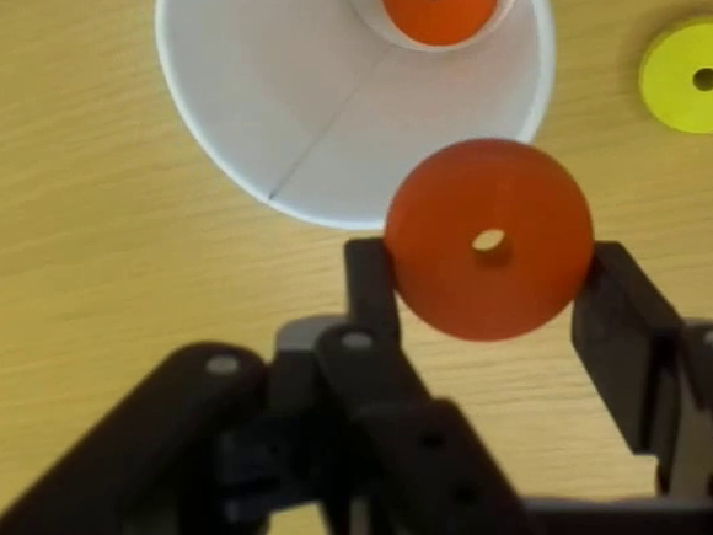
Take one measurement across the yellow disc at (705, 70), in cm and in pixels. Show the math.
True size ≈ 3.6 cm
Edge pixels: (705, 16), (705, 133)
Size in pixels = 133 - 16 = 117 px
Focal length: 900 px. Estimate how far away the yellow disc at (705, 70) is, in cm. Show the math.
Depth = focal length · true size / size in pixels = 900 · 3.6 / 117 = 27.7 cm
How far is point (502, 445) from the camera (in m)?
0.366
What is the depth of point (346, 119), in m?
0.255
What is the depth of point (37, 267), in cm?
40.0
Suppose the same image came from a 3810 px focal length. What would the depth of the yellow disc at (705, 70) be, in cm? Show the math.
Depth = focal length · true size / size in pixels = 3810 · 3.6 / 117 = 117.2 cm
